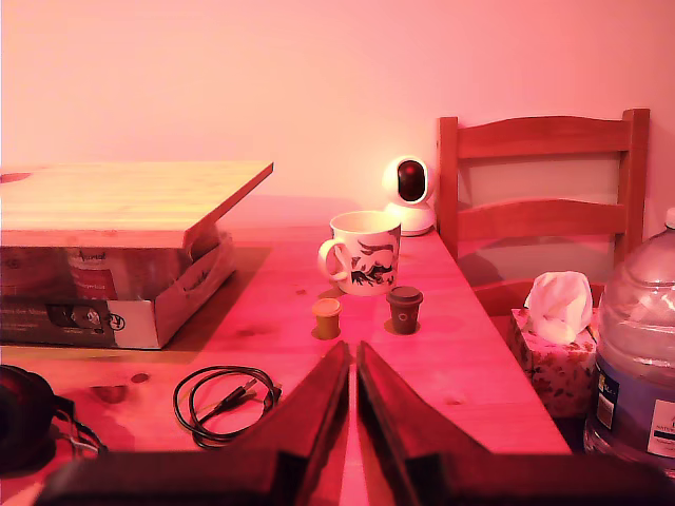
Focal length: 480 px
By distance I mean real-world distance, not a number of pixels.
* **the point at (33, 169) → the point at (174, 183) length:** 24 centimetres
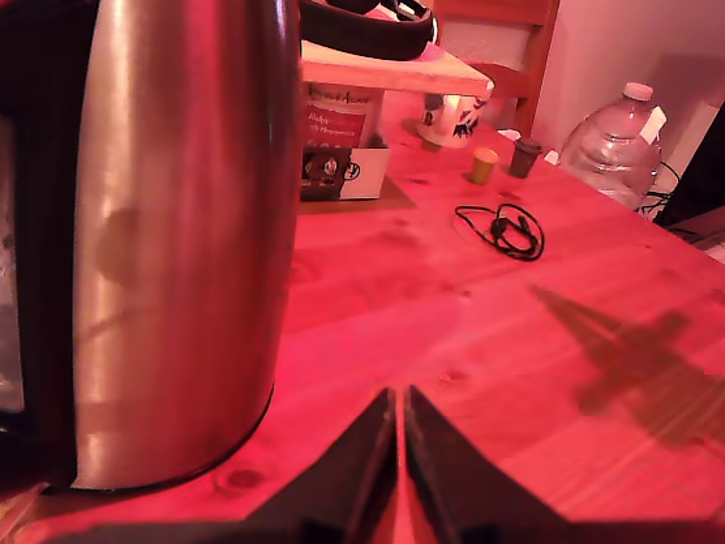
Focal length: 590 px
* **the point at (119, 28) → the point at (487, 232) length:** 48 centimetres
